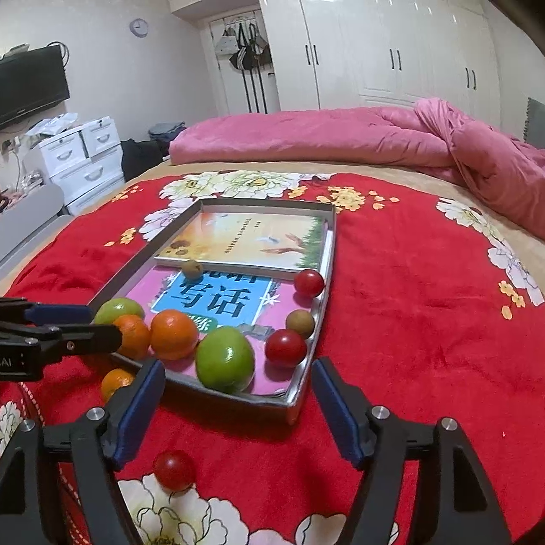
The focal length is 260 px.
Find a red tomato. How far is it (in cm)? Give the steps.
Pixel: (309, 282)
Edge pixels: (298, 293), (320, 274)
Apparent span = √((320 − 298)² + (293 − 274)²) = 29 px
Real span ≈ 2.8 cm
Depth = focal length × real span ÷ apparent span = 260 × 2.8 ÷ 29 = 25.1 cm
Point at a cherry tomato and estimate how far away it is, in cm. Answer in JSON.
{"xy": [174, 466], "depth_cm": 13.7}
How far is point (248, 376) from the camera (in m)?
0.17
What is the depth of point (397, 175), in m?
0.51
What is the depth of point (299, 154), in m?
0.63
